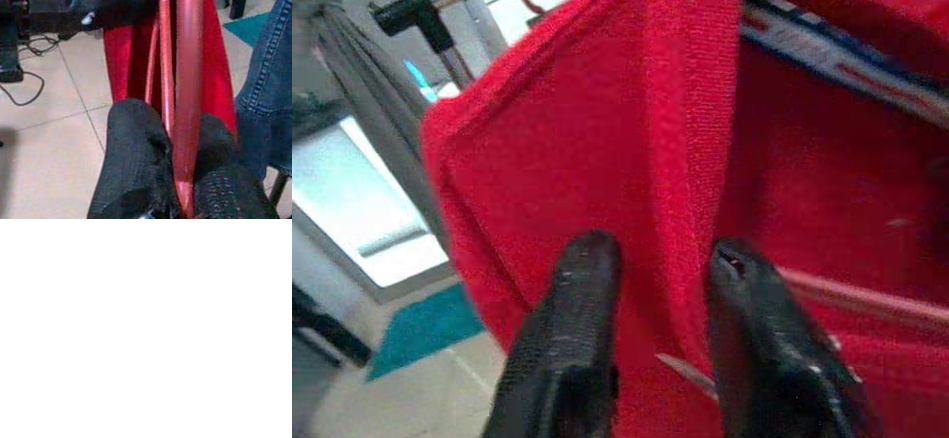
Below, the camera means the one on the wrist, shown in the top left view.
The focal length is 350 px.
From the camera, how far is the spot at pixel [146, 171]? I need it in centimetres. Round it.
Its depth is about 6 centimetres.
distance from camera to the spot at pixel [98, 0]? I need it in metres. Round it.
Depth: 0.16 metres.
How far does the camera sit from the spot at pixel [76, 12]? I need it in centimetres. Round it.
Close to 16 centimetres.
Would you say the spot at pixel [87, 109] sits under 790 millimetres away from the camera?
no
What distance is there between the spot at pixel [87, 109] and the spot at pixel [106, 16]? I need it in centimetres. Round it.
approx 114 centimetres
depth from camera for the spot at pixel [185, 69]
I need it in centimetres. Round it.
6 centimetres, roughly.
